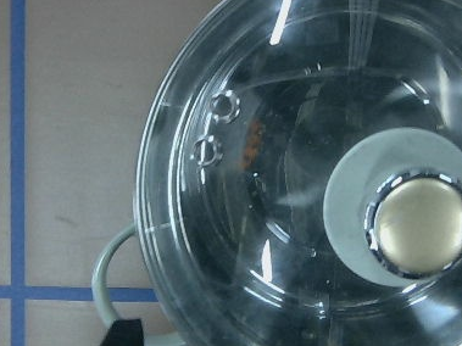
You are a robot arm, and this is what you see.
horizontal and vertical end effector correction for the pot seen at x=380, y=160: Right 1.4 inches; up 1.3 inches
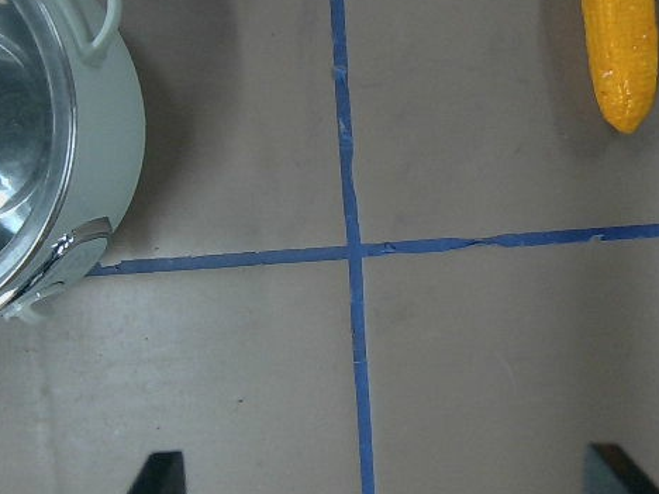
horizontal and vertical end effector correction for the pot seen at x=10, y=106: Left 9.0 inches; up 4.4 inches
